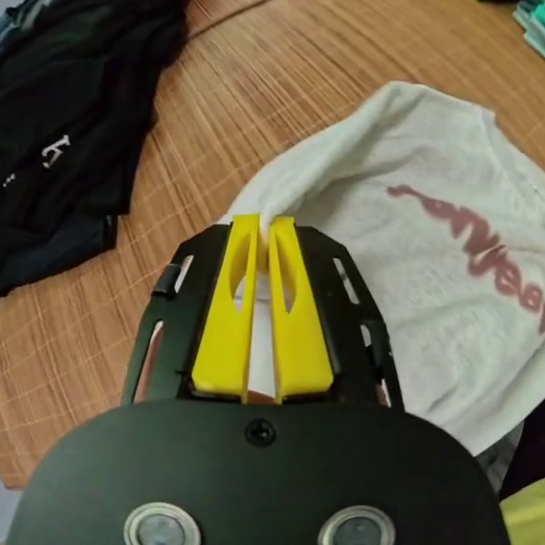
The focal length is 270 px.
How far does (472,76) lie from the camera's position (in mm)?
384

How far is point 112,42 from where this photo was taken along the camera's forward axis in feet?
1.306

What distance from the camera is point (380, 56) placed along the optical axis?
423 mm

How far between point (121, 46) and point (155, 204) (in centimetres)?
39.6

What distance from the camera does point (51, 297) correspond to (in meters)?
0.534

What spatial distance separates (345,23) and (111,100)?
57.2 cm

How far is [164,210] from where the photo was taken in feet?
1.587

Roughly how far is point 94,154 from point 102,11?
379 millimetres

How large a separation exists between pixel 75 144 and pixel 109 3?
388 millimetres

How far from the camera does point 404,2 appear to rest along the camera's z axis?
0.411 meters

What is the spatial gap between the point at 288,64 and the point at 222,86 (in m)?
0.152

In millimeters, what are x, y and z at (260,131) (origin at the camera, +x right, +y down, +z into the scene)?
(-21, -262, 458)

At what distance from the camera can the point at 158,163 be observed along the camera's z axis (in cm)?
49.7

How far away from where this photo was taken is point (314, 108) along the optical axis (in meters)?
0.442

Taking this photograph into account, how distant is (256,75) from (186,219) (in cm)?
34.2

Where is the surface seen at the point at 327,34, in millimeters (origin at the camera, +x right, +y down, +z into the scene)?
(132, -522, 444)

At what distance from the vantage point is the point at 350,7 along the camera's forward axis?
436 mm

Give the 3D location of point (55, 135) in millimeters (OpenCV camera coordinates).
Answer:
(-470, -275, 413)

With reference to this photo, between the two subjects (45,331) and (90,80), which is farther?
(45,331)
